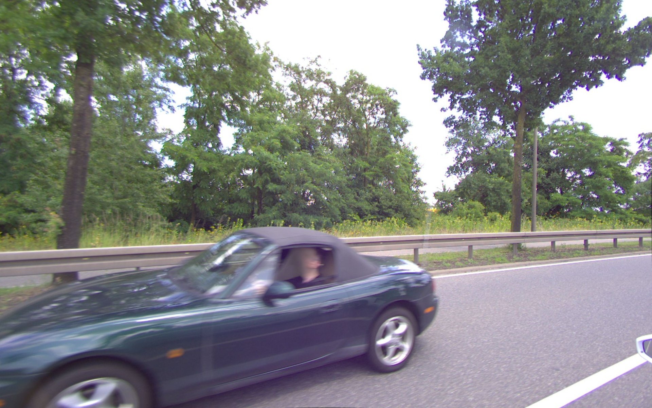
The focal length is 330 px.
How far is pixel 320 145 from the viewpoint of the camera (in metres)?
20.7

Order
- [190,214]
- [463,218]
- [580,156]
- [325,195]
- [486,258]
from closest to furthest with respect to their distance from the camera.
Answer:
[486,258], [325,195], [190,214], [463,218], [580,156]

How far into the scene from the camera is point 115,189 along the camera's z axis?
40.3ft

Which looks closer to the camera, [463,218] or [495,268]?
[495,268]

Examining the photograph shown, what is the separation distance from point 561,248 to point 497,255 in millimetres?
3825

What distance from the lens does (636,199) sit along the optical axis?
123ft

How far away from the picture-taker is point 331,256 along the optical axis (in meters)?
4.23

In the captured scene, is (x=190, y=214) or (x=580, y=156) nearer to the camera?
(x=190, y=214)

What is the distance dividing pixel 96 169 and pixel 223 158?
19.6 ft

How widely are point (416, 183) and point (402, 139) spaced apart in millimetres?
4486

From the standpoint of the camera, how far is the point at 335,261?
4.44m

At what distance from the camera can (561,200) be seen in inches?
1226

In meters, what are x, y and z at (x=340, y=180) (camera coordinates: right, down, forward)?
(0.82, -1.63, 22.08)

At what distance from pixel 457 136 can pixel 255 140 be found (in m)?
24.1

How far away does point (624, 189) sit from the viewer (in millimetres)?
32185

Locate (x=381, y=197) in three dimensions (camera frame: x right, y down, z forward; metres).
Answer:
(3.61, -0.60, 22.85)

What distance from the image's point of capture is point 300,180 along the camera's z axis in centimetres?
1849

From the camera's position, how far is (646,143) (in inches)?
1772

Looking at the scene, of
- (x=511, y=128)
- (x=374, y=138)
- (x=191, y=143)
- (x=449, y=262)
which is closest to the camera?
(x=449, y=262)

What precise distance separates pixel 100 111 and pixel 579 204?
37.6 m

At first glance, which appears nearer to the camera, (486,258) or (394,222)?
(486,258)

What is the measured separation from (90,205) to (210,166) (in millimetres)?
5850

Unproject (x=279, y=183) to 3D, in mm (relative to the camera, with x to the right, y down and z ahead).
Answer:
(-2371, -1061, 16276)
